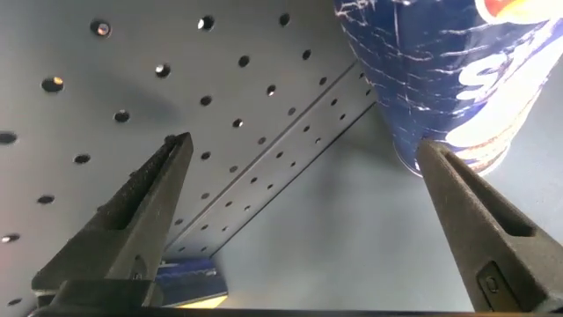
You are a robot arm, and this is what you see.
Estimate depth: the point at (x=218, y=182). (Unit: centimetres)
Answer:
Its depth is about 18.0 cm.
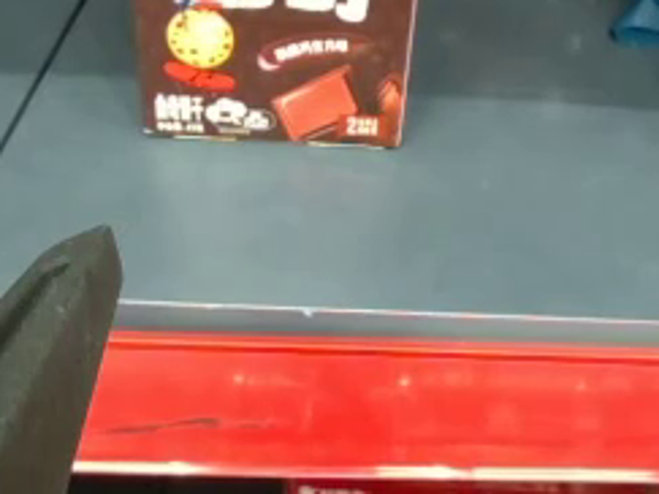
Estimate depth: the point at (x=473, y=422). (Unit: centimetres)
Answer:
Its depth is about 24.9 cm.
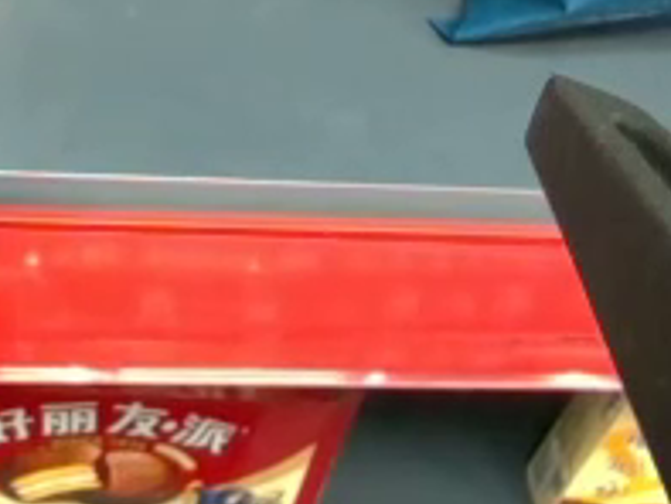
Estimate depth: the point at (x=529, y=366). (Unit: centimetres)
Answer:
Its depth is about 29.4 cm.
